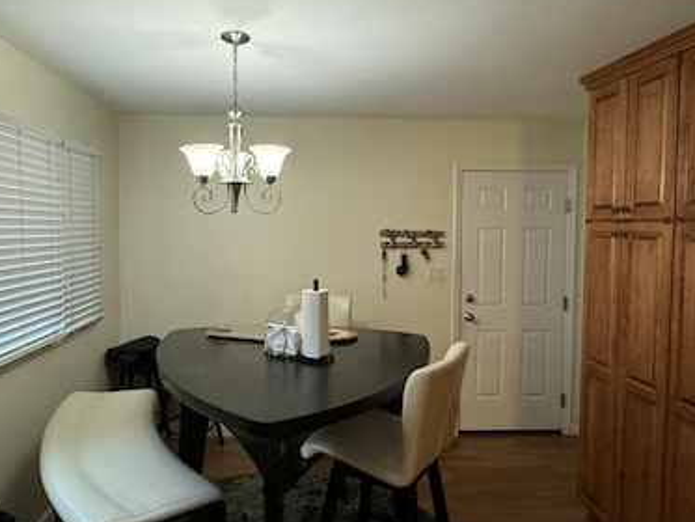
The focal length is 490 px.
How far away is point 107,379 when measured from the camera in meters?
3.16

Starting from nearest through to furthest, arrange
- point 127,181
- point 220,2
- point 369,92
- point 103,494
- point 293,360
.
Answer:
1. point 103,494
2. point 220,2
3. point 293,360
4. point 369,92
5. point 127,181

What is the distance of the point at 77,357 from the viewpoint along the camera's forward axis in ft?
9.01

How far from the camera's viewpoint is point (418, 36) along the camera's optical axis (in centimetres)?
206

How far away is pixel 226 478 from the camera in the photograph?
3.05 metres

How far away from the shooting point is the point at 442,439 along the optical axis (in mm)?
1833

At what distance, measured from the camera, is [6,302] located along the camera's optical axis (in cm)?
203

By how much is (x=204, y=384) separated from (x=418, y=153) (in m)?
2.63

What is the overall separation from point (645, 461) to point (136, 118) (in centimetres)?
359

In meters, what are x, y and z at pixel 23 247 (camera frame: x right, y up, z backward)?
(-1.54, 0.07, -2.17)

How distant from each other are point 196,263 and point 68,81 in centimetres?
149

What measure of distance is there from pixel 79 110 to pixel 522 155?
121 inches

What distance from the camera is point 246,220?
3572 mm

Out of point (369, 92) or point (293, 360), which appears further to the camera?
point (369, 92)

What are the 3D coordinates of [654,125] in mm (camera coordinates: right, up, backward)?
(1303, 588, -2246)

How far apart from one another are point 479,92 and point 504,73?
364 mm

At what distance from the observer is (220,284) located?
358 cm

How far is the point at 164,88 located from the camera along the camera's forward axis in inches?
107

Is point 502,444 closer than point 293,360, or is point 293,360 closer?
point 293,360

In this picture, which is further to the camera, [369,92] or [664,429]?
[369,92]

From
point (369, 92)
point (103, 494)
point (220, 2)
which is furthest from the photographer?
point (369, 92)

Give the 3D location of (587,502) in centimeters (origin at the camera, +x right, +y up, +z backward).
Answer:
(122, -125, -274)

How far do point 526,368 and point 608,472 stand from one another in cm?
138
